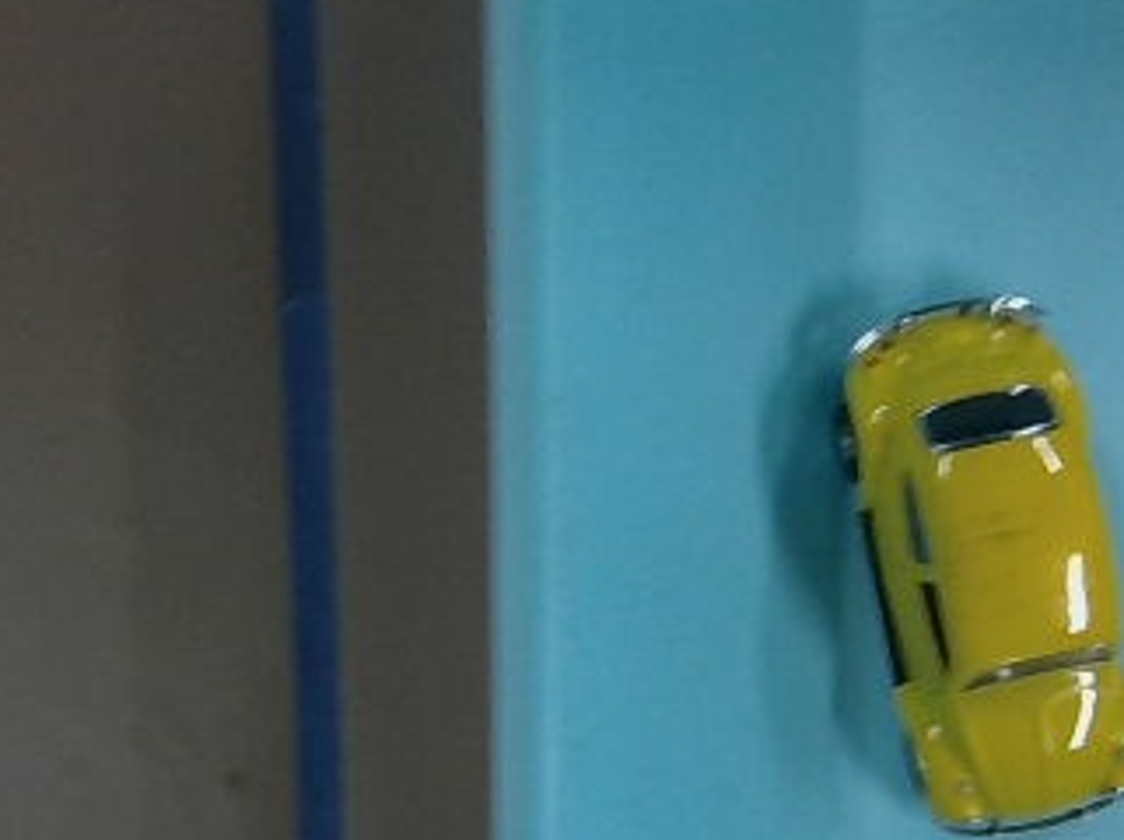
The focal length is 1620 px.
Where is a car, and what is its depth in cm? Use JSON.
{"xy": [964, 425], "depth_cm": 31.1}
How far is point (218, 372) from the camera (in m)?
0.34
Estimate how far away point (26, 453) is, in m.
0.34
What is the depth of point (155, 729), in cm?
35.3
